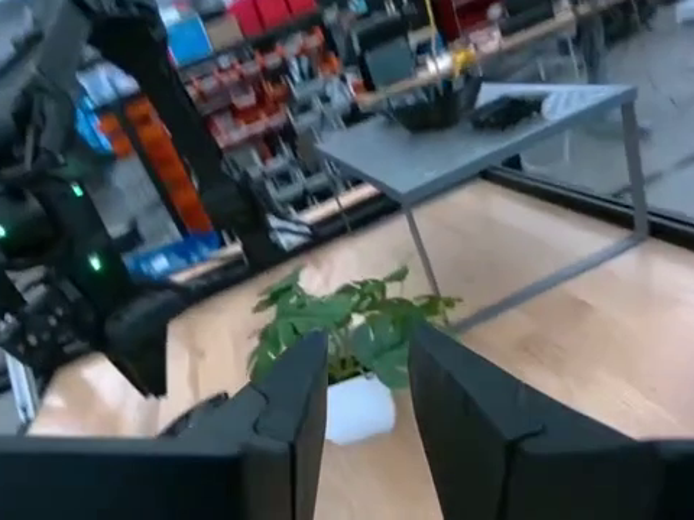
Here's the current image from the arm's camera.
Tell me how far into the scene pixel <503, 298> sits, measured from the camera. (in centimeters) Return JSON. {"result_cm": 48}
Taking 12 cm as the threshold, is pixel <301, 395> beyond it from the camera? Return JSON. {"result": false}
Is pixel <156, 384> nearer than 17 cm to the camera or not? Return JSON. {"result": false}
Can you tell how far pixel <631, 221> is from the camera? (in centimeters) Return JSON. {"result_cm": 50}
